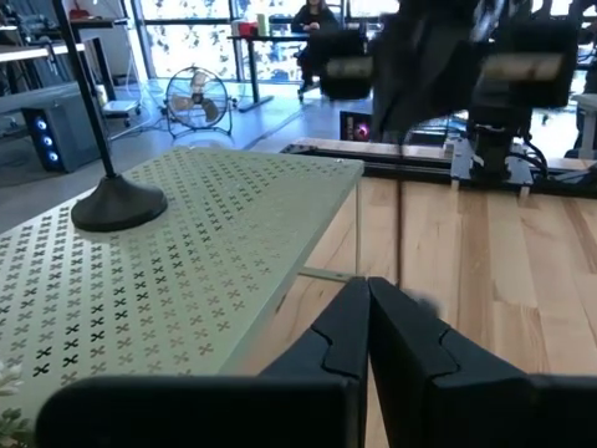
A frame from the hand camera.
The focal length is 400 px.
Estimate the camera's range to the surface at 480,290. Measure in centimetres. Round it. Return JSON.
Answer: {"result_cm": 42}
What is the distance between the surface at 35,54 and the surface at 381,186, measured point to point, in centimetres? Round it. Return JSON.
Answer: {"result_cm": 318}
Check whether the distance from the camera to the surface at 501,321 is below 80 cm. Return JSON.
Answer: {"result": true}
